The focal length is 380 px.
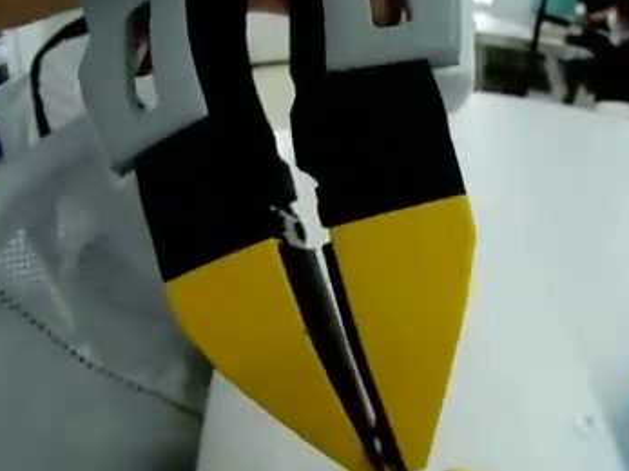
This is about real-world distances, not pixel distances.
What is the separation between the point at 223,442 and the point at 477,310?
0.570 ft

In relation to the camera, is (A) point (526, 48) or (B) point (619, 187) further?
(A) point (526, 48)

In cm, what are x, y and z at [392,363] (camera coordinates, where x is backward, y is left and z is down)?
(-5.3, -1.1, 1.9)

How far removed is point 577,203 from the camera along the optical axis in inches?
12.42

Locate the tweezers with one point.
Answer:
(338,345)

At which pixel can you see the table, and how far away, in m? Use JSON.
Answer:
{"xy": [559, 236], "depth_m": 0.277}

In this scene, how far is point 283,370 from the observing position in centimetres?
5.5

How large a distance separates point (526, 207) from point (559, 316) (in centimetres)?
13.6

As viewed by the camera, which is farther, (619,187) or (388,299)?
(619,187)

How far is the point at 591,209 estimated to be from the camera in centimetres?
30.7

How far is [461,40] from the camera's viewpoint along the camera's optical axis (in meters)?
0.05

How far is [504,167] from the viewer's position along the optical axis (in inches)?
14.81

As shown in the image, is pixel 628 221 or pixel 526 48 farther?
pixel 526 48

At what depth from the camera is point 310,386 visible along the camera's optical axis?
5.5 cm

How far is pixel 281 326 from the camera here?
55 millimetres

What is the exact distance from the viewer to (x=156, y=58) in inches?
2.24

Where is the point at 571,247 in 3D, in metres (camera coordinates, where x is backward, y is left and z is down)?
(-0.265, -0.211, 0.006)

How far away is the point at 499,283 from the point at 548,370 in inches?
3.00
